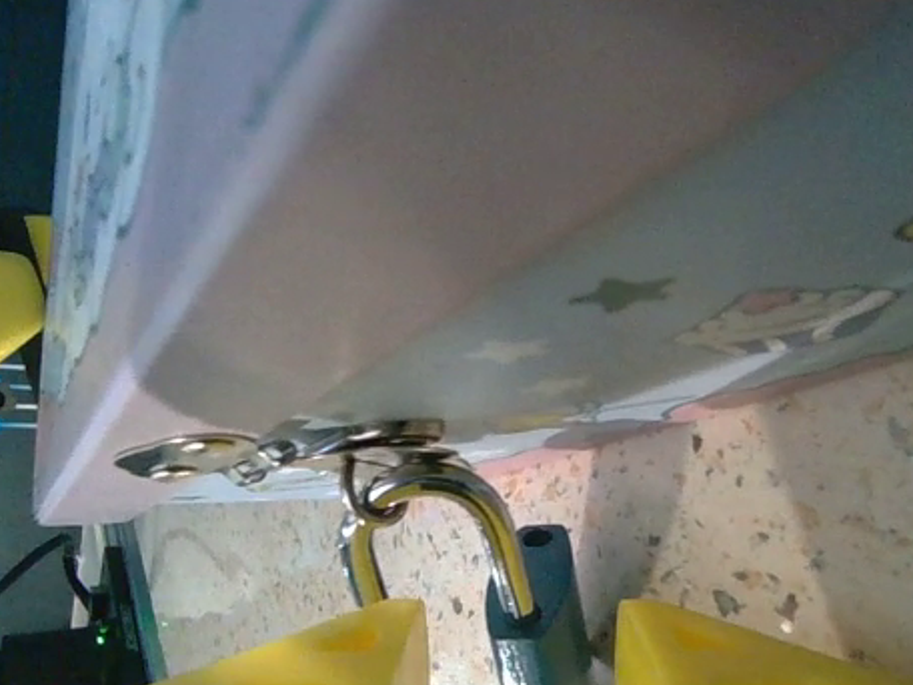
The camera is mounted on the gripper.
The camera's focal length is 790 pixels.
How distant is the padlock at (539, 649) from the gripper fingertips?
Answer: 0.006 meters.
